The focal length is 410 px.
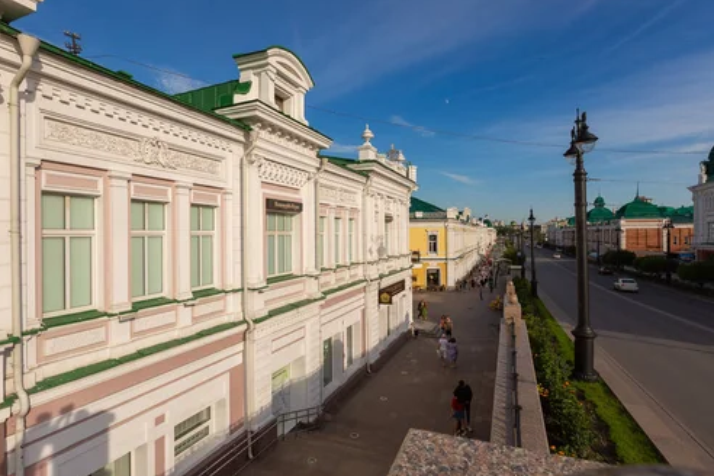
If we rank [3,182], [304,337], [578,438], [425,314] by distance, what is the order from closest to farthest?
[3,182] → [578,438] → [304,337] → [425,314]

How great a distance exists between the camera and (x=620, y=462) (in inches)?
269

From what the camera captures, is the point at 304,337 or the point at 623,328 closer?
the point at 304,337

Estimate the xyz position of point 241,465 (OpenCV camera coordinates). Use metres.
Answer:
(-2.51, 4.89, 8.91)

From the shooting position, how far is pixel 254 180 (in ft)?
30.6

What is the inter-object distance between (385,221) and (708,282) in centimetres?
3221

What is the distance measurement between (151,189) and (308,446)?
7.24m

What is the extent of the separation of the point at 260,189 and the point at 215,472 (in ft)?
19.4

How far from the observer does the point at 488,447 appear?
5.24m

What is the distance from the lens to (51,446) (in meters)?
5.38

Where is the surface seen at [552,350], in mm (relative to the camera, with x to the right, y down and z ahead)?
(5422, 3134, 11965)

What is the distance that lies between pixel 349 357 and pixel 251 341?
6.55m

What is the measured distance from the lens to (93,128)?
5981 millimetres

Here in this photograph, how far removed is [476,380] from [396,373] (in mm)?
2912

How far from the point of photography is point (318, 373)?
12.0 meters

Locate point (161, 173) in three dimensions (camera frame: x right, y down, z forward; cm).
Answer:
(-347, -115, 716)

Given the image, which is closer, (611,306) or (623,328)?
(623,328)

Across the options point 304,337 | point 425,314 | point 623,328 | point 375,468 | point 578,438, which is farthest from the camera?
point 425,314

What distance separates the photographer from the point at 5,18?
487 cm

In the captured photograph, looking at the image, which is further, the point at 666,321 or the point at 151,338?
the point at 666,321

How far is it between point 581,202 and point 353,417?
8.50 meters

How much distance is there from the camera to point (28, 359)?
514cm

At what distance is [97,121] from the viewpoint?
6.02 m
